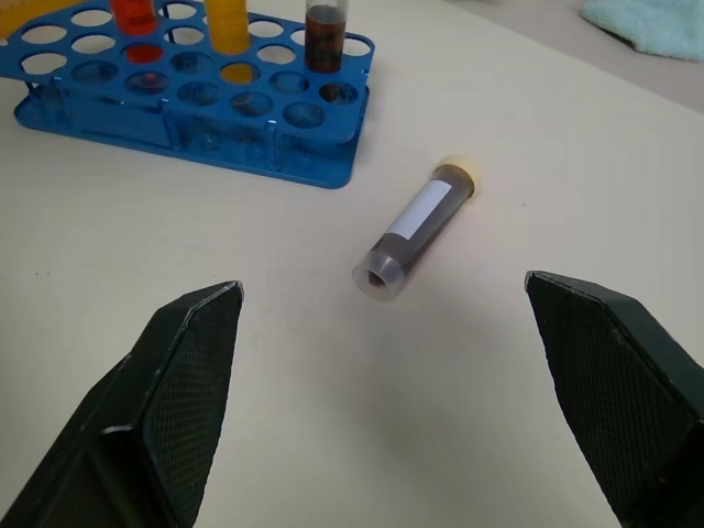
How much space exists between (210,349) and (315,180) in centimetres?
23.1

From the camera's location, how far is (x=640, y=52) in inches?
19.19

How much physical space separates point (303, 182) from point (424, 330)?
13.1cm

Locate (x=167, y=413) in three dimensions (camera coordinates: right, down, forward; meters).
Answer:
(-0.026, 0.021, 0.062)

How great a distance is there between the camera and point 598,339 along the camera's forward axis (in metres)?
0.07

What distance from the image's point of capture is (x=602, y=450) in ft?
0.24

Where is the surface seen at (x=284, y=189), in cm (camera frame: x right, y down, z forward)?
(-4.3, -5.1, 29.9)

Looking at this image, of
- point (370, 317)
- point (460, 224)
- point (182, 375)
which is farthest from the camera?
point (460, 224)

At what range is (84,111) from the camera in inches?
11.15

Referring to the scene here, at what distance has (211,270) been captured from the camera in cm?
25.4

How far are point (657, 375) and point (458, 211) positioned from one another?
25.2 centimetres

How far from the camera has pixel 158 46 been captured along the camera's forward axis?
0.995 feet

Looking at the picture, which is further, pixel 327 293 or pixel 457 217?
pixel 457 217

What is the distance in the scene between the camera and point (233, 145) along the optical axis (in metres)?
0.30

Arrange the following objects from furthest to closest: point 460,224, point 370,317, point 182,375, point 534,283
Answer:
point 460,224, point 370,317, point 534,283, point 182,375

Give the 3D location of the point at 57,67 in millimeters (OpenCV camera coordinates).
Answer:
(-198, -135, 295)

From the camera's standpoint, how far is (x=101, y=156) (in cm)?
29.7

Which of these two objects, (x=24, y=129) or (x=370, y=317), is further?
(x=24, y=129)

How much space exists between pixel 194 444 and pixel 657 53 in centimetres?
60.9

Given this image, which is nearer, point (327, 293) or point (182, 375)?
point (182, 375)

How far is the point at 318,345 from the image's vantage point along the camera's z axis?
0.23 meters

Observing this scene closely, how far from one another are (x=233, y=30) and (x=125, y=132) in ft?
0.33

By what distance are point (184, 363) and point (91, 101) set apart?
0.906 feet
